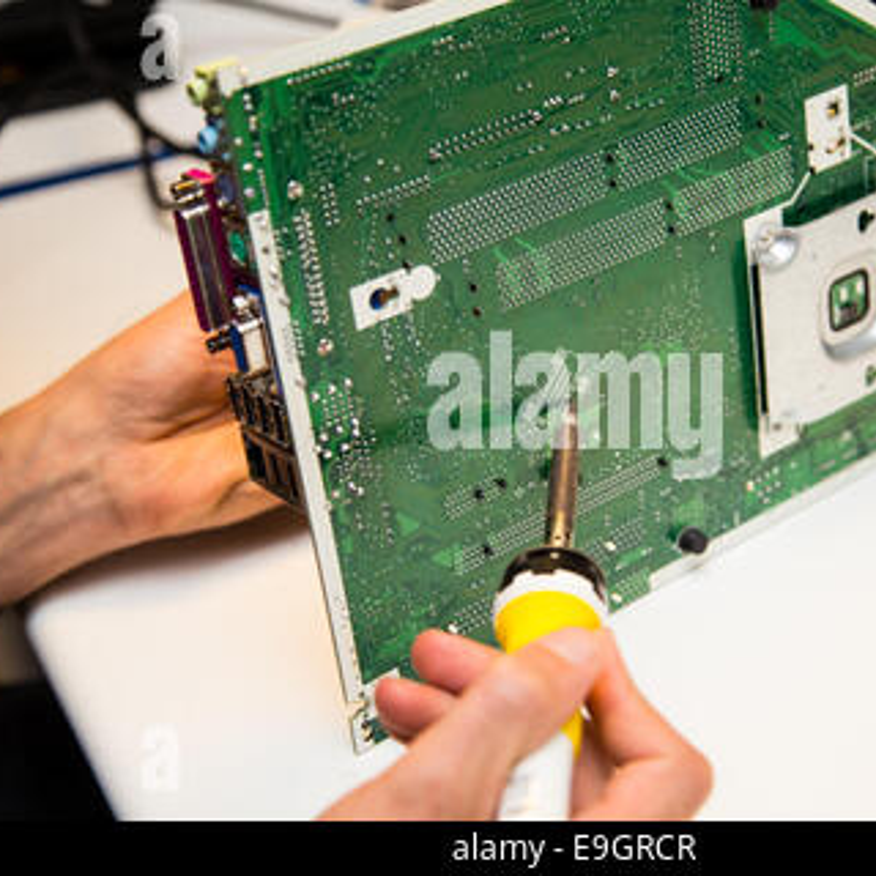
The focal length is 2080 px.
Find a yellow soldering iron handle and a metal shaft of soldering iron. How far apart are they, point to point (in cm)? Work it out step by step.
Yellow soldering iron handle: pixel (516, 633), depth ≈ 64.4 cm
Metal shaft of soldering iron: pixel (565, 483), depth ≈ 72.0 cm
Gap in the image plane ≈ 4.7 cm
Depth gap = 72.0 − 64.4 = 7.6 cm
Distance = √(gap in the image plane² + depth gap²) = √(4.7² + 7.6²) = 8.9 cm
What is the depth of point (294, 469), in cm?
69.9
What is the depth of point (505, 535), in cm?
76.3
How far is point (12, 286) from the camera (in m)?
1.058
